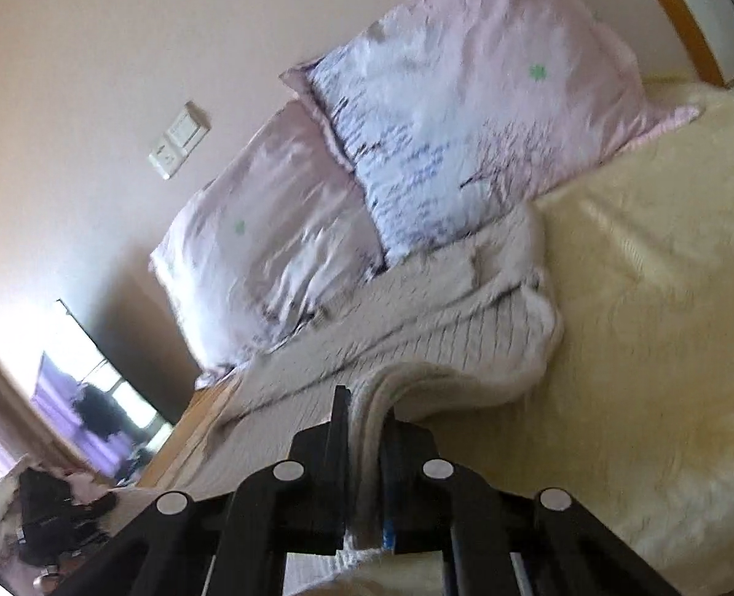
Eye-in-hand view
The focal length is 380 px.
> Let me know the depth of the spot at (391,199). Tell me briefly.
50.7 cm.
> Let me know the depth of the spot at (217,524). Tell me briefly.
6.5 cm.
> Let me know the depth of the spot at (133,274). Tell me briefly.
94.2 cm.
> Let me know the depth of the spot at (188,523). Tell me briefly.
6.0 cm.
